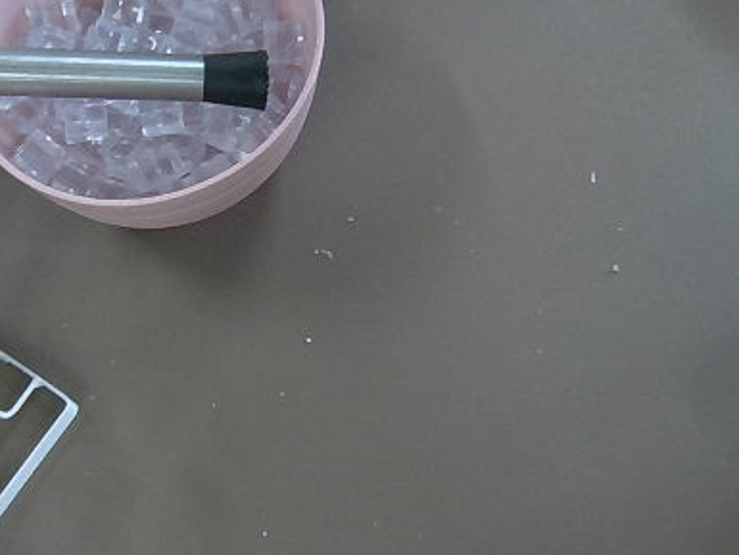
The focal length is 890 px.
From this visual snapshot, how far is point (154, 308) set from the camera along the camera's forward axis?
522mm

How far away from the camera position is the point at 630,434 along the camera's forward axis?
1.597 ft

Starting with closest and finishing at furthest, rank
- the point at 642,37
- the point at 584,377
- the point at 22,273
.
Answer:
the point at 584,377
the point at 22,273
the point at 642,37

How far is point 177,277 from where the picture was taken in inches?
20.84

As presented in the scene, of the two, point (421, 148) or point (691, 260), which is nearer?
point (691, 260)

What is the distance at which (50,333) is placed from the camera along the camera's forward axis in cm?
51.8

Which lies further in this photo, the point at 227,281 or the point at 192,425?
the point at 227,281

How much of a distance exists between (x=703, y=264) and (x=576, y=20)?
0.180 m

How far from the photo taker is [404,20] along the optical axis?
59.5cm

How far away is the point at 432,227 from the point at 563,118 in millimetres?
109

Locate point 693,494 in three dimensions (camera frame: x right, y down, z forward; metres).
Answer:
(0.170, 0.114, 0.474)

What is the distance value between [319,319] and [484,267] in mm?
101

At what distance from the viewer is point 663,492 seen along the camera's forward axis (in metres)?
0.474

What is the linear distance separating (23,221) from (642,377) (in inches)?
14.89

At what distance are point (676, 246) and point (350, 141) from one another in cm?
20.3

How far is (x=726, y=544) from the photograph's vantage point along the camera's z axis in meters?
0.464

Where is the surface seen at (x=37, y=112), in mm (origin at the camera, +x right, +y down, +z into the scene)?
(-187, -93, 499)

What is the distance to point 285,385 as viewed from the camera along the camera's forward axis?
50.2 cm

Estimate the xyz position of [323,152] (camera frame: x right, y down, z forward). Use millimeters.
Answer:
(-29, -77, 559)

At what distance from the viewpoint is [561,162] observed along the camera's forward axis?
1.810 ft

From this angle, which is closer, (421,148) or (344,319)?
(344,319)

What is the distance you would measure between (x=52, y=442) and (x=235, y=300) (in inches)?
5.18

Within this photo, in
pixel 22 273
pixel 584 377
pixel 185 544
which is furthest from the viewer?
pixel 22 273
